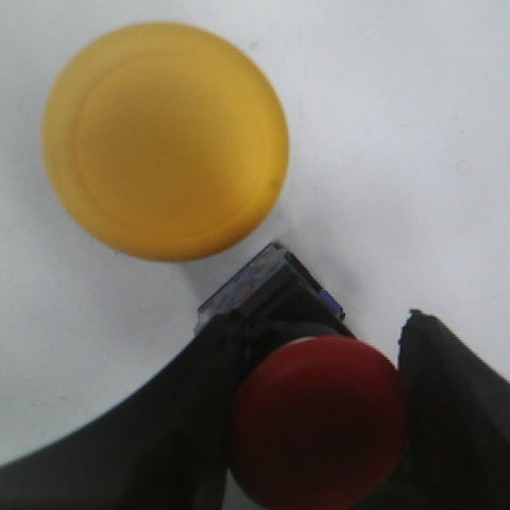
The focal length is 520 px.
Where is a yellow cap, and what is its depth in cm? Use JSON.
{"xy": [166, 130], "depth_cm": 8.2}
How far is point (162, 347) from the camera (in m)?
0.167
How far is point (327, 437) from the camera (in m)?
0.105
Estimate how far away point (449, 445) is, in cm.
9.3
